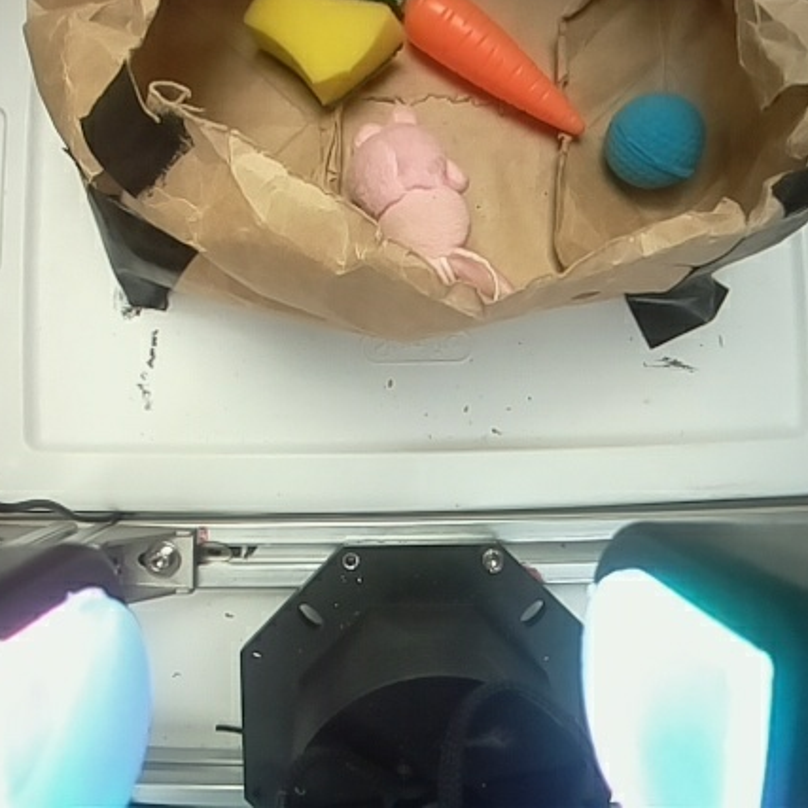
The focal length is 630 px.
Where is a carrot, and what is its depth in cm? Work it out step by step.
Location: (485, 52)
Edges: (451, 68), (487, 15)
Size in pixels = √((487 − 451)² + (68 − 15)²) = 64 px
Real size ≈ 2.7 cm
Distance from the camera = focal length × real size ÷ size in pixels = 630 × 2.7 ÷ 64 = 26.6 cm
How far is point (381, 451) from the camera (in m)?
0.28
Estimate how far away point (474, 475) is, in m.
0.28
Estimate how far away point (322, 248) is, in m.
0.16
